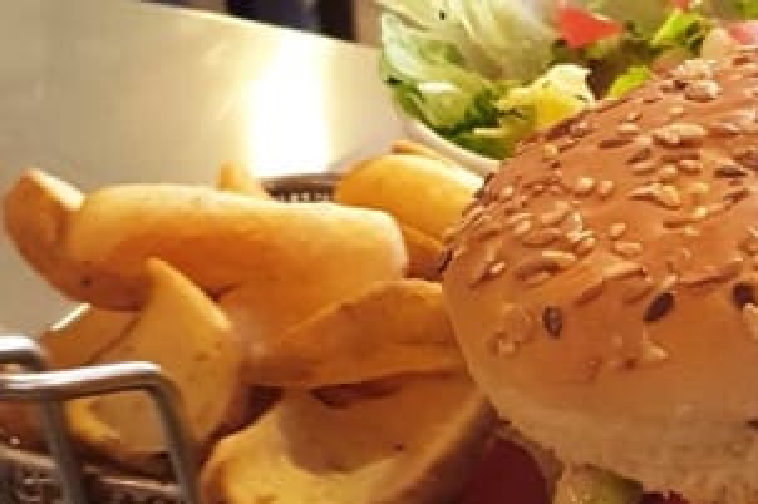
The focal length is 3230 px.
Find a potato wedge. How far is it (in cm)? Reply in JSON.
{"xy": [232, 236], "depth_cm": 53.9}
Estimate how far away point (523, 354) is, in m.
0.476
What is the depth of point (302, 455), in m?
0.528
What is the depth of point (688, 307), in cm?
46.4
